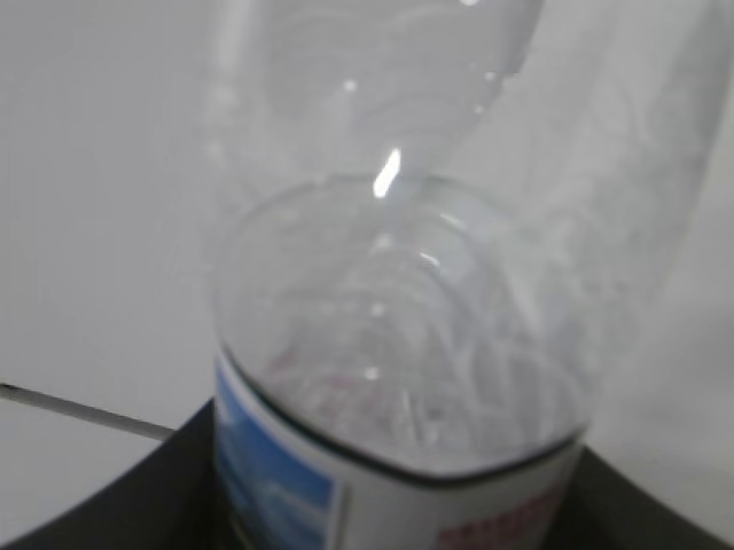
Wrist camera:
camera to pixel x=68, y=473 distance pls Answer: 31.6 cm.
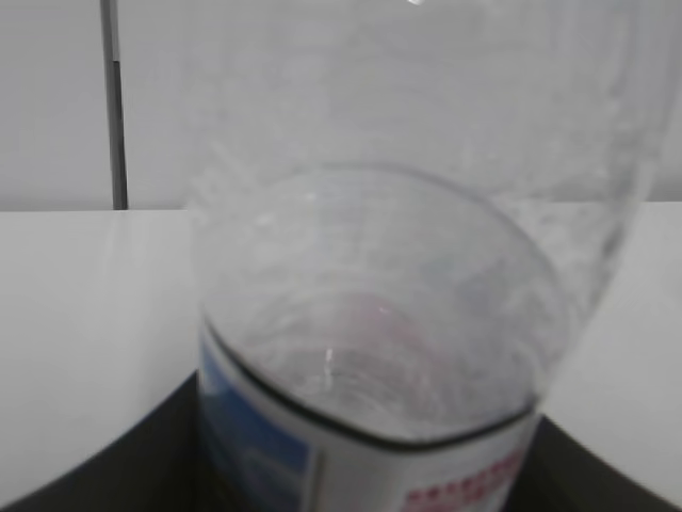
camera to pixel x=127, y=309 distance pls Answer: 24.9 cm.
